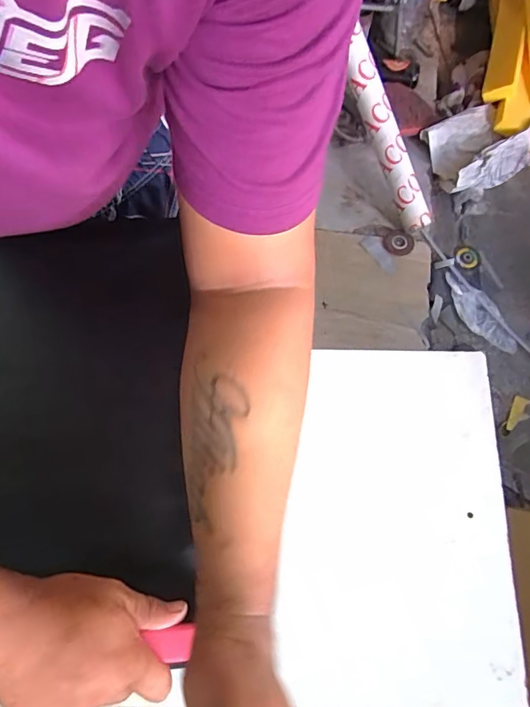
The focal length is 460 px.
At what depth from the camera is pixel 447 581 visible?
0.523 m

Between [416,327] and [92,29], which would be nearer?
[92,29]

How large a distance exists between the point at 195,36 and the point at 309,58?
59 millimetres

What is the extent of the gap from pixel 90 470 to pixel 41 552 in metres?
0.092

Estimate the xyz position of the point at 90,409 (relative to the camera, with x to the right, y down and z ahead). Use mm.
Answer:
(-205, 66, 549)

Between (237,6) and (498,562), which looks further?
(498,562)

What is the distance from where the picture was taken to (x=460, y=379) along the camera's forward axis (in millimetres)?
595

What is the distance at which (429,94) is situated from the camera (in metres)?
1.769

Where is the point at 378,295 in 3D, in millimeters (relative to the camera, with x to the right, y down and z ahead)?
(349, -177, 1431)

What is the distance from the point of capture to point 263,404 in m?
0.316

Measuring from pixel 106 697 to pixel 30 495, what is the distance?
0.222 metres

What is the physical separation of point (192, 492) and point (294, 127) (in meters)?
0.245

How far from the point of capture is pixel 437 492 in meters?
0.571

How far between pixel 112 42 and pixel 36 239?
1.284ft

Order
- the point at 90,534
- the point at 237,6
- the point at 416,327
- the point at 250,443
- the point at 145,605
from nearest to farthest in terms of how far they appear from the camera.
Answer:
the point at 237,6 < the point at 250,443 < the point at 145,605 < the point at 90,534 < the point at 416,327

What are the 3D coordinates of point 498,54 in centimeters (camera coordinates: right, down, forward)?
(91.7, -117.3, 182.6)

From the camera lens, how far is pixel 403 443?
2.020ft

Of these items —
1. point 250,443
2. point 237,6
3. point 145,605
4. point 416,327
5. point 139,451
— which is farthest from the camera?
point 416,327

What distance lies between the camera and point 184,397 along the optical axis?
350 millimetres

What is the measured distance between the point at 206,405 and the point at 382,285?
1243 millimetres

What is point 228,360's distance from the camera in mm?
326

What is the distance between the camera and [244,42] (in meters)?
0.229

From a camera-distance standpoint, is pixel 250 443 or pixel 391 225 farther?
pixel 391 225
